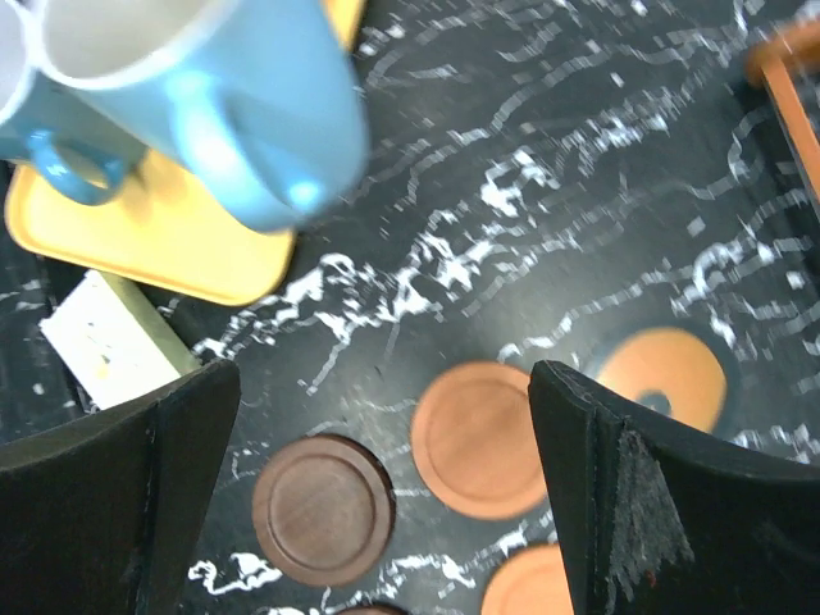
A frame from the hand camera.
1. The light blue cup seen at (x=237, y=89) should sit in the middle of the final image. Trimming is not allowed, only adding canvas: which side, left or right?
Left
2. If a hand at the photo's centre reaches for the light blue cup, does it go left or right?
Left
